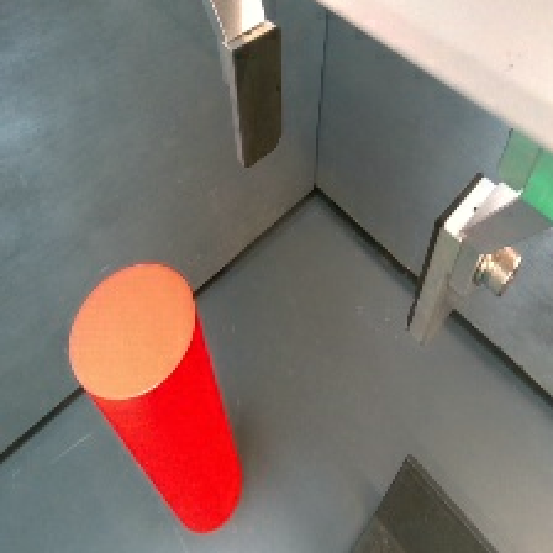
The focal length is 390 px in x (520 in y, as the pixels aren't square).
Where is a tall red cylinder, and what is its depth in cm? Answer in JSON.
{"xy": [139, 349], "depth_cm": 15.0}
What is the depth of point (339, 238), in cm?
39.0
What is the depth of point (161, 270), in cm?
16.9
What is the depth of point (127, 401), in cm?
14.2
